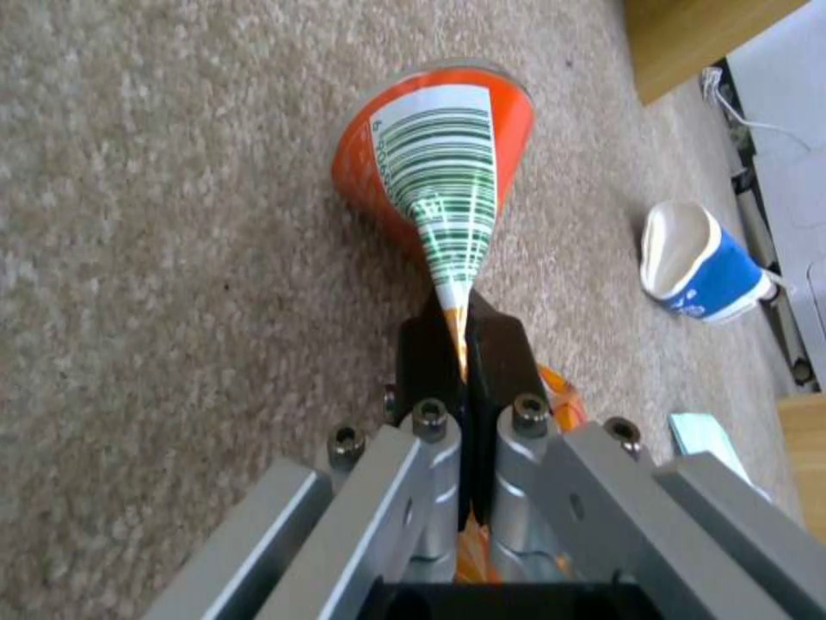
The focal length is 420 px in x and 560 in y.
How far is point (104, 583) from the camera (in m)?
0.077
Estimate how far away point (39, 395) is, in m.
0.076
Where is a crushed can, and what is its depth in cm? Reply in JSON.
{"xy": [446, 173], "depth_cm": 11.3}
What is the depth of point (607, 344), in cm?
26.9
